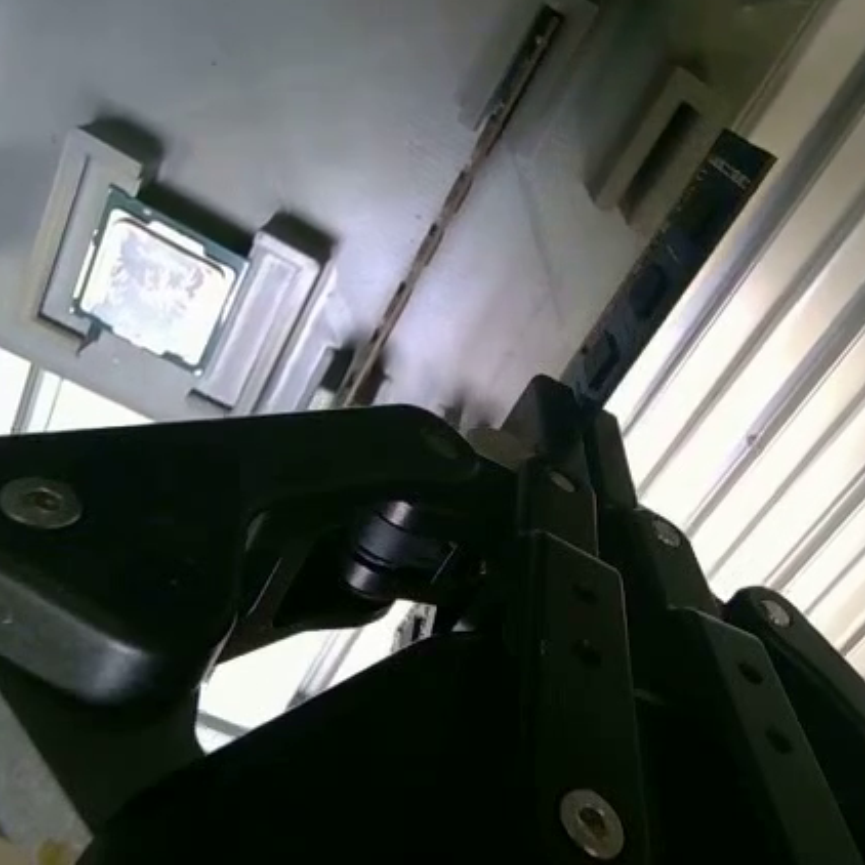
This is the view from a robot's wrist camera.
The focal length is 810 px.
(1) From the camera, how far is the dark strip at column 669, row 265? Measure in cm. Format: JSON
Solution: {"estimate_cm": 14.1}
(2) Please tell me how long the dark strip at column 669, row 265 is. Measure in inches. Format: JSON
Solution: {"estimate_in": 2.0}
